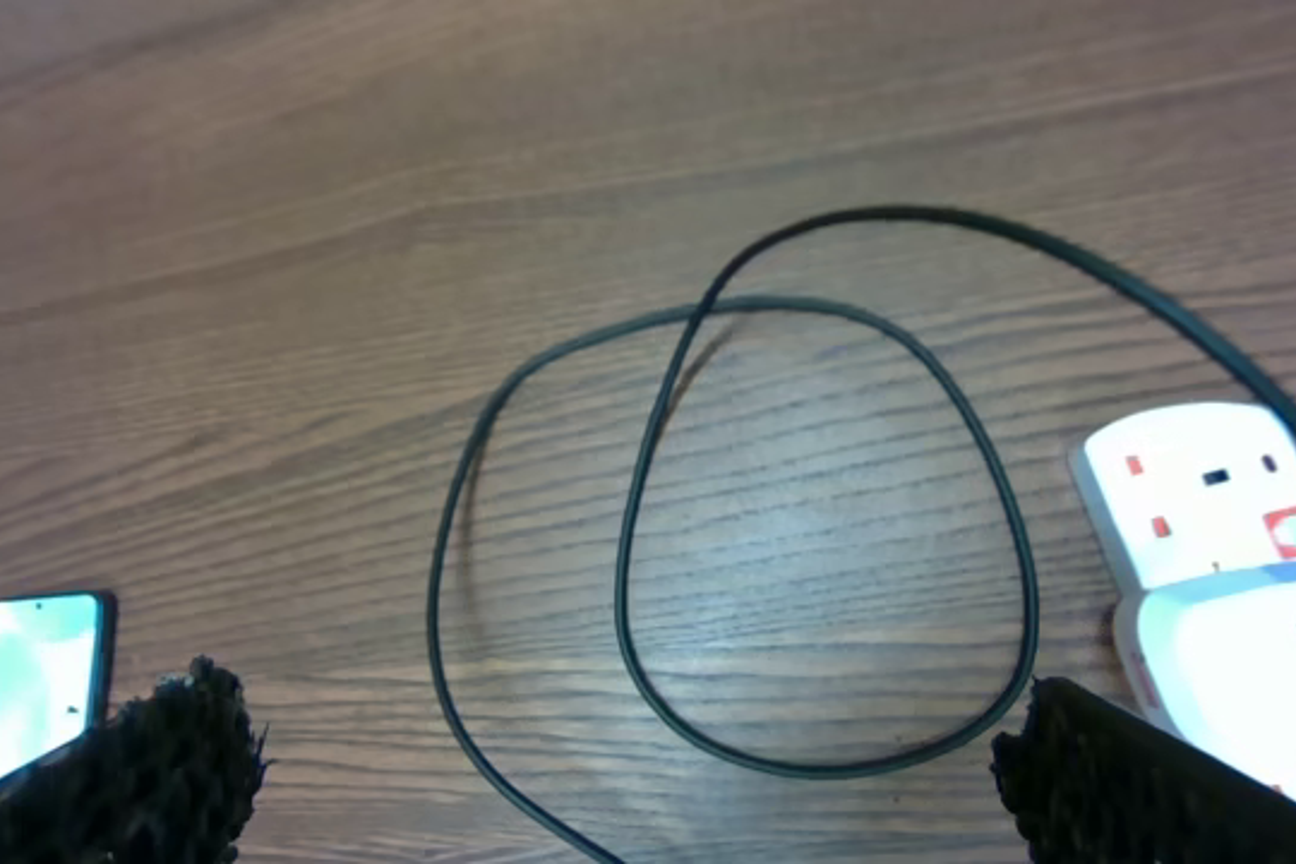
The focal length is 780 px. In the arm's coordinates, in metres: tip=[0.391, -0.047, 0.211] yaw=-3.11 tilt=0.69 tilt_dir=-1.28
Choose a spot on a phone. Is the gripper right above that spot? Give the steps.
Phone: pixel (39, 680)
Going straight down, the gripper lands at: (765, 645)
Offset right in the picture ≈ -0.342 m
Offset up in the picture ≈ -0.022 m
Picture right, in the arm's axes = (cos(yaw), sin(yaw)) = (cos(-3.11), sin(-3.11)) = (-1.000, -0.032)
Picture up, in the arm's axes = (-sin(yaw), cos(yaw)) = (0.032, -1.000)
Move = offset right × picture right + offset up × picture up = -0.342 × (-1.000, -0.032) + (-0.022) × (0.032, -1.000) = (0.341, 0.033) m
Goal = tip + move = (0.391, -0.047) + (0.341, 0.033) = (0.732, -0.014) m
Length of the move = √(0.341² + 0.033²) = 0.343 m
Lined up (within 0.02 m)? 0.343 ≥ 0.02, so no
